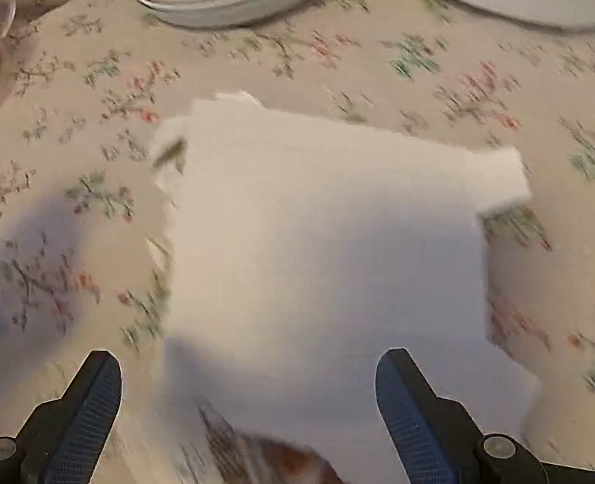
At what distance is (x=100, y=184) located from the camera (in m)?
0.246

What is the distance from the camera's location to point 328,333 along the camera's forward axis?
15.5 cm

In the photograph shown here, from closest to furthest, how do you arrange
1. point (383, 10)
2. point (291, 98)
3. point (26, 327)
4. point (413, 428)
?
point (413, 428), point (26, 327), point (291, 98), point (383, 10)

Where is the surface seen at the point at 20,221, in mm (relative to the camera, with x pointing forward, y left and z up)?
(242, 168, 12)

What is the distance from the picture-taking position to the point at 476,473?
0.233 feet

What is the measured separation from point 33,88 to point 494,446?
36.7 centimetres

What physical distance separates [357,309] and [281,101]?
0.471ft

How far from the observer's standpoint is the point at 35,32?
34.1 cm

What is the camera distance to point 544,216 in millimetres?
201

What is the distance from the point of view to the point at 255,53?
27.5cm

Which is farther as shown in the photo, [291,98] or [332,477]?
[291,98]

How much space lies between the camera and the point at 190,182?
0.162m

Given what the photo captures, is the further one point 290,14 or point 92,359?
point 290,14

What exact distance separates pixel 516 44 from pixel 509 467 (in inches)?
10.64

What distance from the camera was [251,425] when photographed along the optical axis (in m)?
0.148

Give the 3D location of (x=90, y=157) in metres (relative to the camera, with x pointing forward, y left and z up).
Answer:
(0.256, 0.127, 0.052)

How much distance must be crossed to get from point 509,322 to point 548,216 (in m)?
0.059

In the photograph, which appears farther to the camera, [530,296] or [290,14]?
[290,14]

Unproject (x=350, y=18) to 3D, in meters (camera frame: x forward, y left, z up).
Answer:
(0.278, -0.038, 0.148)

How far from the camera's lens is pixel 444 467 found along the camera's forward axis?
0.238 ft

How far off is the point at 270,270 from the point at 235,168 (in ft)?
0.134

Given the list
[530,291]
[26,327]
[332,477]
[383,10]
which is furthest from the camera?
[383,10]

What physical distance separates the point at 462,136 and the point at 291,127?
102 mm
